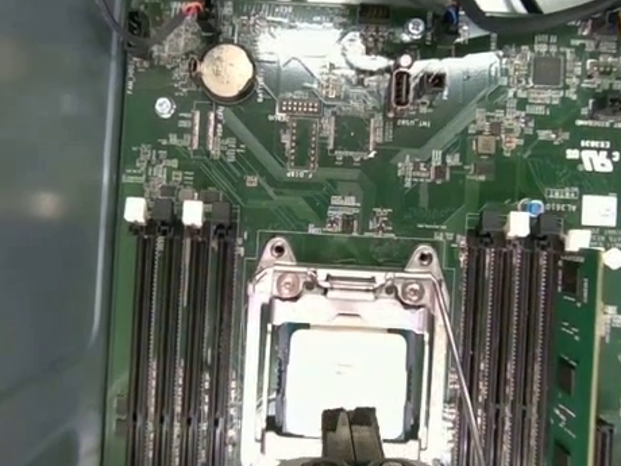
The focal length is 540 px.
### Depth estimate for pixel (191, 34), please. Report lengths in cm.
Looks like 20.6 cm.

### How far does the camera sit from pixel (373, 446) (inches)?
The camera is 5.2 in from pixel (373, 446).

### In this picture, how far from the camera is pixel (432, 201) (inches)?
It's roughly 8.1 in from the lens.

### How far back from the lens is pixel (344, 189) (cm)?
Roughly 20.7 cm.

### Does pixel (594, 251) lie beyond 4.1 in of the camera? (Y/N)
Y

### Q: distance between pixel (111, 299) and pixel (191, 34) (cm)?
10.7 cm or so.

